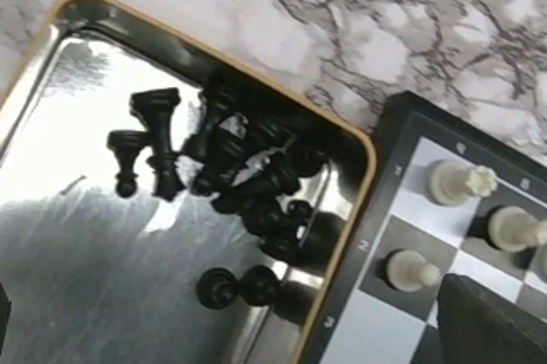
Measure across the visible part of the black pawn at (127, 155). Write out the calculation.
Real span ~ 2.4 cm
Endpoints: (127, 131), (127, 197)
Apparent span = 197 - 131 = 66 px
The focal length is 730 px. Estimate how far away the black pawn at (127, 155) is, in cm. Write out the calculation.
Depth = focal length * real span / apparent span = 730 * 2.4 / 66 = 26.5 cm
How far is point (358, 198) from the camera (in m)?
0.241
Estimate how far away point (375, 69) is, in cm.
29.4
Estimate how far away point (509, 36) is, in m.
0.308
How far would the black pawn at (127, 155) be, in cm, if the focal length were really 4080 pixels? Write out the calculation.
Depth = focal length * real span / apparent span = 4080 * 2.4 / 66 = 148.4 cm
